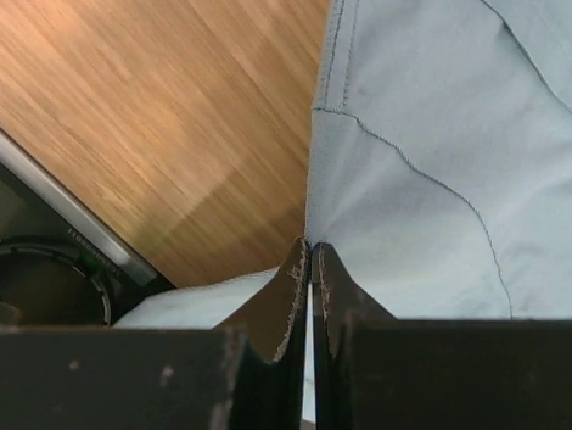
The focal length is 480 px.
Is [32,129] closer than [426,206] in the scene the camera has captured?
Yes

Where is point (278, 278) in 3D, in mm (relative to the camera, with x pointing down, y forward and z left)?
(15, 114, 2)

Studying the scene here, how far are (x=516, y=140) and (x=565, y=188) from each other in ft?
0.145

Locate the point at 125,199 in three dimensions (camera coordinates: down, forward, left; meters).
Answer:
(-0.008, 0.236, 0.077)

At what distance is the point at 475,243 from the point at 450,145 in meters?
0.059

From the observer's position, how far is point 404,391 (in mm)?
33

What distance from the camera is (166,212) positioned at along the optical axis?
241 mm

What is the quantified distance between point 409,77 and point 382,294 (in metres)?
0.116

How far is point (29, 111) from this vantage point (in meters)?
0.217

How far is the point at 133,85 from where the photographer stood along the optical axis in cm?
21.7

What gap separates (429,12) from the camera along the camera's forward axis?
0.716 ft

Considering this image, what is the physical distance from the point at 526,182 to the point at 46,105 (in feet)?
0.796

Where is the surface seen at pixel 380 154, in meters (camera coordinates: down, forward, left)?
(-0.031, 0.240, -0.048)

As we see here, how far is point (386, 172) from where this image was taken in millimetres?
244

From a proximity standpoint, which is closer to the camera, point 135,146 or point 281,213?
point 135,146

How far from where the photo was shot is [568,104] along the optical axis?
0.238 metres

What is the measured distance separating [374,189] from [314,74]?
0.215 ft

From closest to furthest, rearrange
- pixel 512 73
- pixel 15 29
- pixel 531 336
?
pixel 531 336, pixel 15 29, pixel 512 73

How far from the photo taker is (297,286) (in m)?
0.108

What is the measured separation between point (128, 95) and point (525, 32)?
0.192 meters

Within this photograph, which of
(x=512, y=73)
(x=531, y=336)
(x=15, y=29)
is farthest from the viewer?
(x=512, y=73)

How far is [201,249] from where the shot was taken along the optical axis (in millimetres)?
250
